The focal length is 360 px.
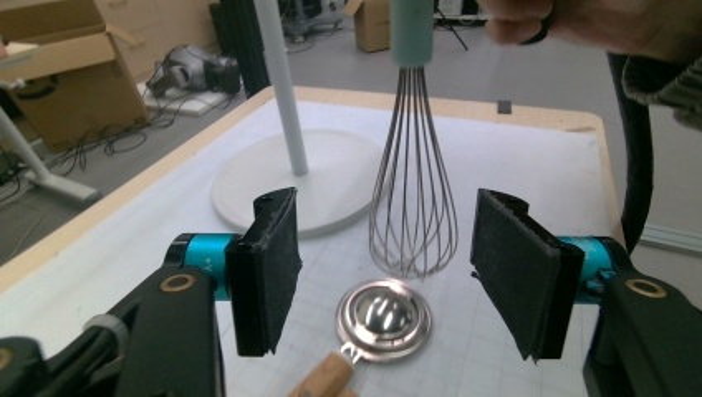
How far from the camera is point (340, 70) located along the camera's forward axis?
252.4 cm

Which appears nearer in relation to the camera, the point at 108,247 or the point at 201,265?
the point at 201,265

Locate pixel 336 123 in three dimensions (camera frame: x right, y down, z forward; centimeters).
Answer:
(-2.2, -11.3, 54.1)

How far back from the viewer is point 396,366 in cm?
24.8

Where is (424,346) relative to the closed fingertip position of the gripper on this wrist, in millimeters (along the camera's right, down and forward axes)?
(43, 99, 143)

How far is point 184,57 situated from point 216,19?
0.772m

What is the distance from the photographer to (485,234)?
95mm

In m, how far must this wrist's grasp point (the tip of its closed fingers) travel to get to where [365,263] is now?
0.216

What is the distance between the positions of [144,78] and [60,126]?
2.781ft

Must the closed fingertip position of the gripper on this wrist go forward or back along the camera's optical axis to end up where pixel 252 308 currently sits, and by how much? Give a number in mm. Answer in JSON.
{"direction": "back", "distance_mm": 41}

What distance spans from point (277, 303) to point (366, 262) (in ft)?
0.816

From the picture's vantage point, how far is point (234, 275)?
0.071 meters

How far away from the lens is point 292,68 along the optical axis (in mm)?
2657

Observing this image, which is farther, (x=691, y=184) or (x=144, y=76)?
(x=144, y=76)

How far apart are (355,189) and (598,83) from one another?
2287 millimetres

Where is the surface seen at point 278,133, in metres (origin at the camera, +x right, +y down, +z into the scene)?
(-0.107, -0.097, 0.534)

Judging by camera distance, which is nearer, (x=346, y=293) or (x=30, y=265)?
(x=346, y=293)

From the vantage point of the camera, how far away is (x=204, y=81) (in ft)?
7.568

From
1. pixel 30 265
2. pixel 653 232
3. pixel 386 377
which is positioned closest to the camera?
pixel 386 377

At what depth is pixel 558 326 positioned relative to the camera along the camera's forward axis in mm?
70

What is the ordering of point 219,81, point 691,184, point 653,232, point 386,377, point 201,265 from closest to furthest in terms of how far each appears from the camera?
point 201,265, point 386,377, point 653,232, point 691,184, point 219,81

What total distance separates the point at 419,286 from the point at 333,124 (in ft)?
1.029

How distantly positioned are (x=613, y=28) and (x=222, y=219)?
1.200 feet

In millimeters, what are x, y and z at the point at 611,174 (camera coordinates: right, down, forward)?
(289, -26, 396)

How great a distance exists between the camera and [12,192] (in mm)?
1667

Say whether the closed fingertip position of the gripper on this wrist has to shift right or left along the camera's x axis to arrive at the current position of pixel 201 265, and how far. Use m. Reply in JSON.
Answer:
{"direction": "left", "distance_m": 0.041}

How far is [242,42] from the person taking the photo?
1.340 meters
